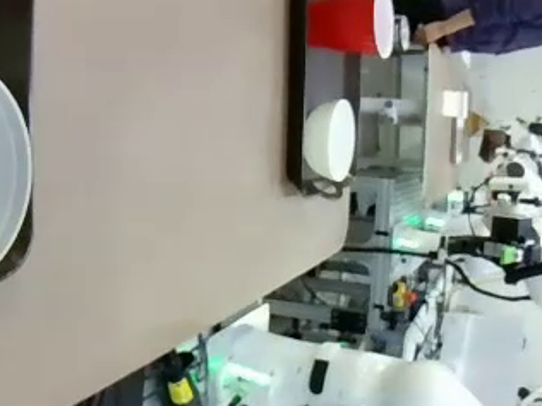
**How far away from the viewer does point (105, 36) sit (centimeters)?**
48

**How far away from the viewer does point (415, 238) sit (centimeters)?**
225

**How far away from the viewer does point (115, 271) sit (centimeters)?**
53

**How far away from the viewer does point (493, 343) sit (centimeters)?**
209

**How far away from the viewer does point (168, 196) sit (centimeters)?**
60

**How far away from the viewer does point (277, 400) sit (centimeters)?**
97

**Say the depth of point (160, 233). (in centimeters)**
59

